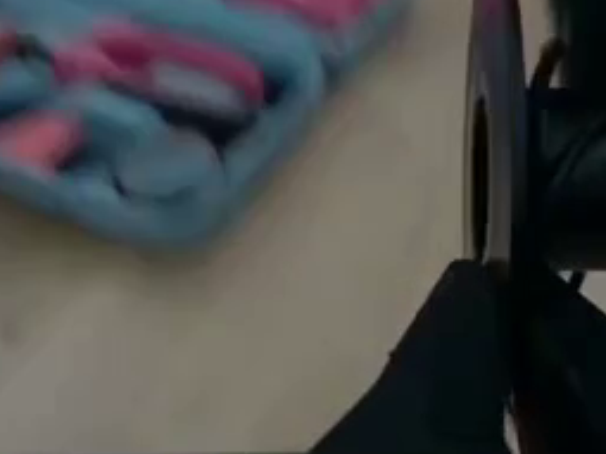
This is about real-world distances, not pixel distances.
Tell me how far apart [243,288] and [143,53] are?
0.441ft

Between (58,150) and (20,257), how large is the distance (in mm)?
45

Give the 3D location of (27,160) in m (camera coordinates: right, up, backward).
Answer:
(-0.105, 0.027, -0.320)

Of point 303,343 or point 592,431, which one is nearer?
point 592,431

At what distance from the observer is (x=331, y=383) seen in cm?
27.6

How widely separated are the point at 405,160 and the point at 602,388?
0.969 feet

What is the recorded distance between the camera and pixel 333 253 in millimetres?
318

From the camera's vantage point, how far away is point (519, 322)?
0.09 metres

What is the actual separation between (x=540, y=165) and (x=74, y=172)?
0.24 metres

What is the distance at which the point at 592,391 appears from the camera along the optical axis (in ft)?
0.22

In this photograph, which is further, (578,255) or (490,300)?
(578,255)

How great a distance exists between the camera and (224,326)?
0.961 ft

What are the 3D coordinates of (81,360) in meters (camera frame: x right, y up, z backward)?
(-0.073, -0.045, -0.284)

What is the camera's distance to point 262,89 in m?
0.36

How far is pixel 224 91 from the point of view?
35.8cm

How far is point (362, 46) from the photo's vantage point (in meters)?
0.39

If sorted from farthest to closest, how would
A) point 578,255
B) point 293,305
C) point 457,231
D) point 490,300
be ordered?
point 457,231, point 293,305, point 578,255, point 490,300

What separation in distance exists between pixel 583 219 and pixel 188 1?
0.33 metres

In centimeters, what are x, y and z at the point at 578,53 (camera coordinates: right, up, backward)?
(4.9, 3.1, -12.9)

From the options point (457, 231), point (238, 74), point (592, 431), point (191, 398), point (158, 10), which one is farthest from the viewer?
point (158, 10)

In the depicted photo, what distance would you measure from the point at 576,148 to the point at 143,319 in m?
0.21

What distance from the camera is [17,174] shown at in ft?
1.03

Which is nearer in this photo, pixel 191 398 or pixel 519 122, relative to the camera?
pixel 519 122
